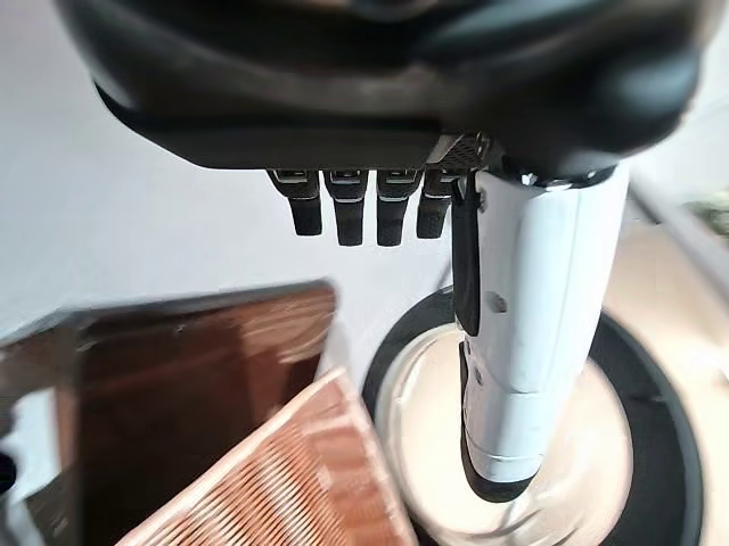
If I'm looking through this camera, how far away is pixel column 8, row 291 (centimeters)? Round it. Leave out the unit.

47

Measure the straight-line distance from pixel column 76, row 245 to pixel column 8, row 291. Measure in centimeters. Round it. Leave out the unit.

10

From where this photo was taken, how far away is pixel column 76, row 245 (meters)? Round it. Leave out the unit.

0.54

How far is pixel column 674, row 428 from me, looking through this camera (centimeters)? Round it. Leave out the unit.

32

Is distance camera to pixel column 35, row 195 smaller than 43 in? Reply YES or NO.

YES

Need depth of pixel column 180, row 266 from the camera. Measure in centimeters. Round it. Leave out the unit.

65

